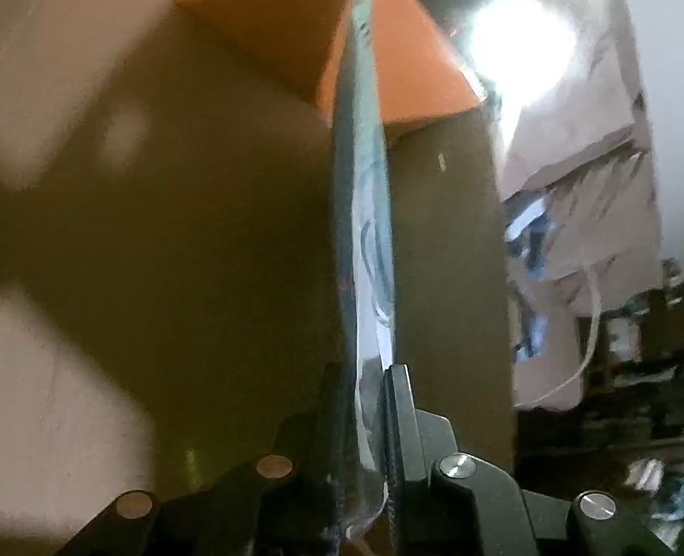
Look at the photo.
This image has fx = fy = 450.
Prompt: depth from camera for the surface at (254, 121)
(in meters)
Response: Roughly 0.208 m from the viewpoint.

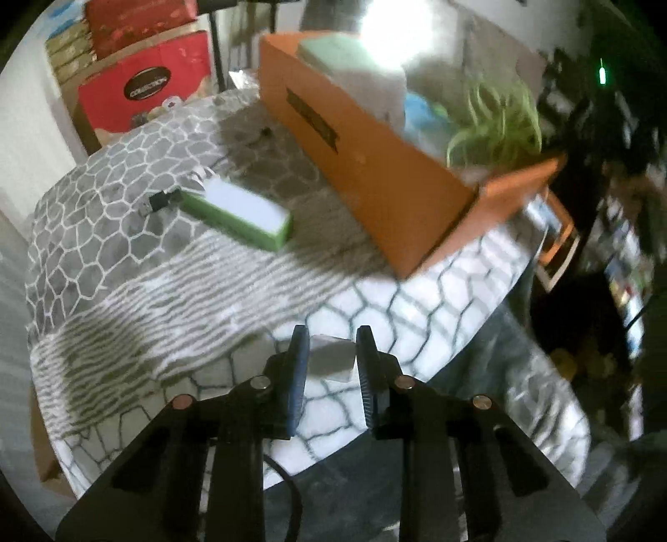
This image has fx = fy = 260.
Prompt: depth from camera for the surface at (235, 207)
(in meters)
Response: Roughly 0.165 m from the viewpoint.

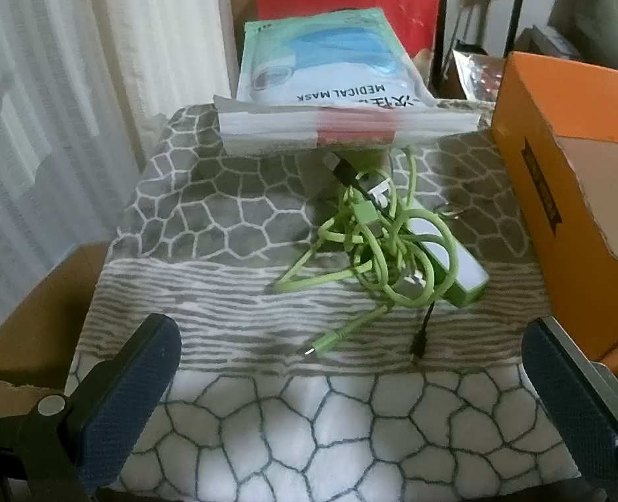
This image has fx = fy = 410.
Prompt: depth from camera for the surface at (274, 301)
(in meters)
Response: Roughly 0.285 m from the viewpoint.

